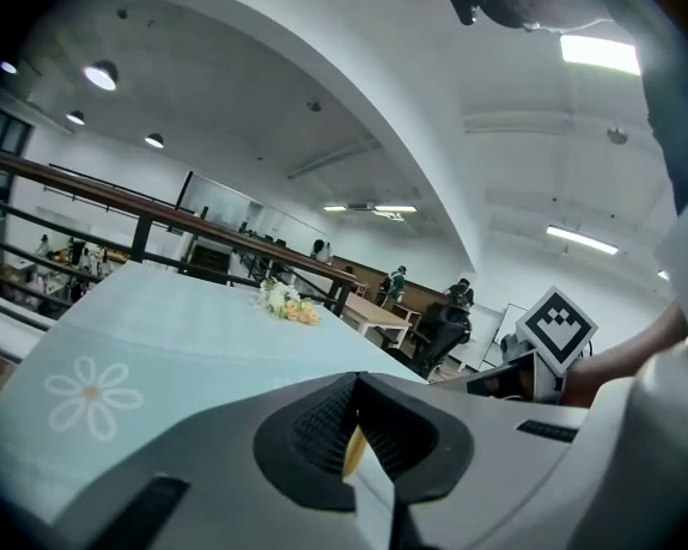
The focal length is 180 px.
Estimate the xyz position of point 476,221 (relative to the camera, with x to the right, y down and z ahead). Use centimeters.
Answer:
(241.9, -101.2, 279.0)

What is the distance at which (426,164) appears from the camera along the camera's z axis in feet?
4.85

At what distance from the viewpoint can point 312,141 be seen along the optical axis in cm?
371.8

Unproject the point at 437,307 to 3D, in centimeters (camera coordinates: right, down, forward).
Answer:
(227.5, 79.5, 403.9)

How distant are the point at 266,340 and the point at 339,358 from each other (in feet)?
0.78

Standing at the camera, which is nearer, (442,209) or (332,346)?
(332,346)

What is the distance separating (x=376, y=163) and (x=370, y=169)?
1.062 feet

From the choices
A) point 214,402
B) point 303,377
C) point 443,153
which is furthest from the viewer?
point 443,153

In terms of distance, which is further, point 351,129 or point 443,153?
point 351,129

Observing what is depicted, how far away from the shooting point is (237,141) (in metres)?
4.34

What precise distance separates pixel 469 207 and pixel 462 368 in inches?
124.04

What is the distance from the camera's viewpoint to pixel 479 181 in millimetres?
2436

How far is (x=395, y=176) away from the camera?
11.978ft

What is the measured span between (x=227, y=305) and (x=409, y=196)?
464.2cm

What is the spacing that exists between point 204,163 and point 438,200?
6.20 metres

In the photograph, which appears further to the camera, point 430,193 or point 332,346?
point 430,193

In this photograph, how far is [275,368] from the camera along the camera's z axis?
0.38 metres

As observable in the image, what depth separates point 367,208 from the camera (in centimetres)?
468.5

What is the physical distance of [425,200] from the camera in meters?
1.92

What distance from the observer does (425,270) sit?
14.793 feet

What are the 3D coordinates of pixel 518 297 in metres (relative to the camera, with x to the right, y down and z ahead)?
(3.651, 0.424, 2.831)

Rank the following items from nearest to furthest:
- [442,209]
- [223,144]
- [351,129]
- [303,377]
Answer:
[303,377] < [442,209] < [351,129] < [223,144]

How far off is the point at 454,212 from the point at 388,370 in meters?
2.28
